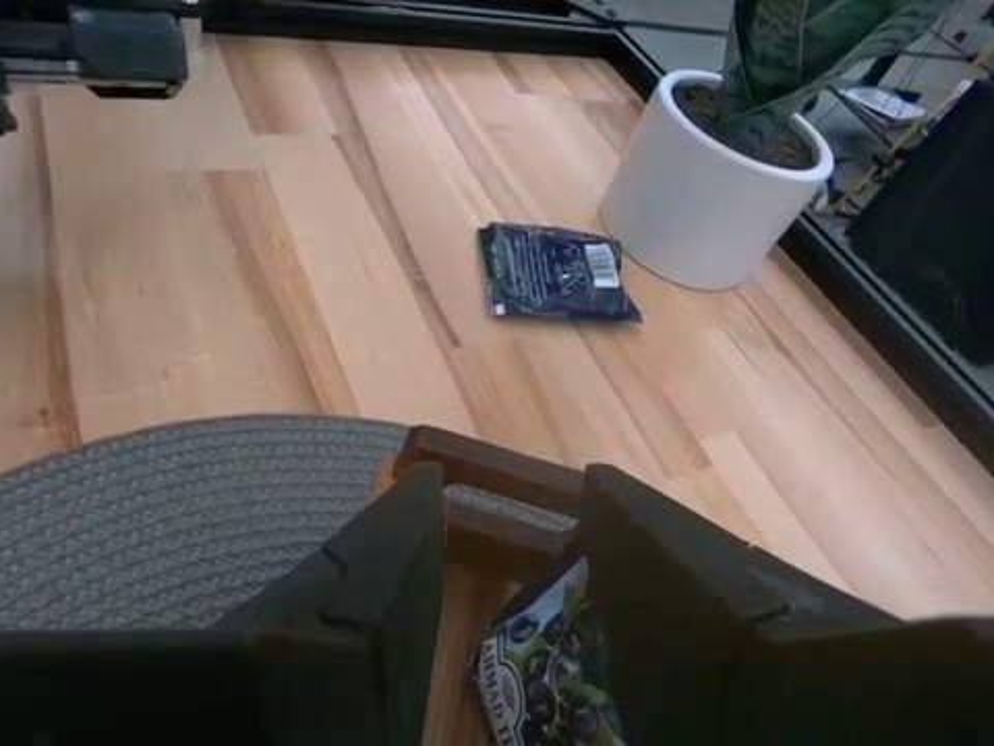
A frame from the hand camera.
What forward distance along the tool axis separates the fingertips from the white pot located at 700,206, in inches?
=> 9.4 inches
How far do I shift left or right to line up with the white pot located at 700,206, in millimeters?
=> 106 millimeters right
